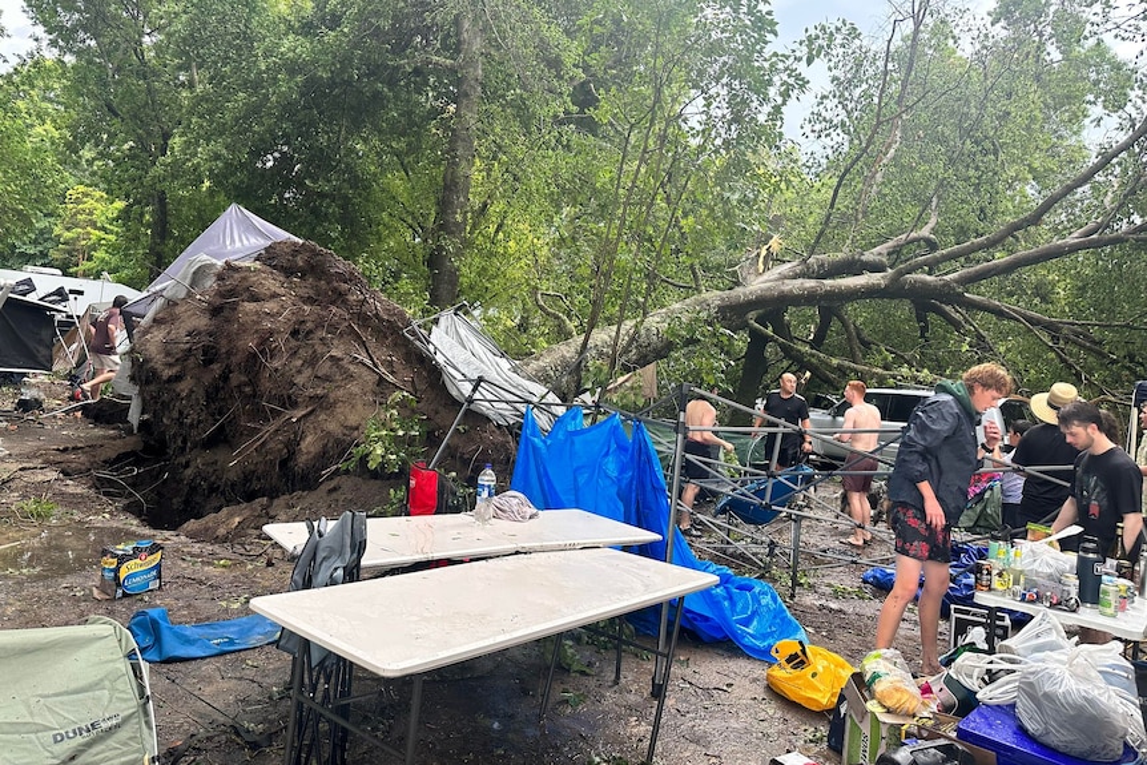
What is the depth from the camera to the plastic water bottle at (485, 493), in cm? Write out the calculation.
Opposite edges: (488, 463), (483, 523)
Real size across the line of sight ≈ 36.9 cm
Size in pixels = √((488 - 483)² + (523 - 463)²) = 60 px
Focal length ≈ 740 px
Depth = focal length × real size / size in pixels = 740 × 36.9 / 60 = 455.1 cm
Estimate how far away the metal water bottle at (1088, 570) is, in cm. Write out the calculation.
Opposite edges: (1090, 536), (1084, 605)
Real size across the line of sight ≈ 34.8 cm
Size in pixels = √((1090 - 1084)² + (605 - 536)²) = 69 px
Depth = focal length × real size / size in pixels = 740 × 34.8 / 69 = 373.2 cm
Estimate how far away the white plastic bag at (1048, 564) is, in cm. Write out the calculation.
Opposite edges: (1021, 558), (1075, 567)
Real size across the line of sight ≈ 28.9 cm
Size in pixels = √((1075 - 1021)² + (567 - 558)²) = 55 px
Depth = focal length × real size / size in pixels = 740 × 28.9 / 55 = 388.8 cm
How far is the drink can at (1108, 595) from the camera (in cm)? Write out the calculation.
Opposite edges: (1113, 577), (1111, 617)
Real size across the line of sight ≈ 19.3 cm
Size in pixels = √((1113 - 1111)² + (617 - 577)²) = 40 px
Depth = focal length × real size / size in pixels = 740 × 19.3 / 40 = 357.1 cm
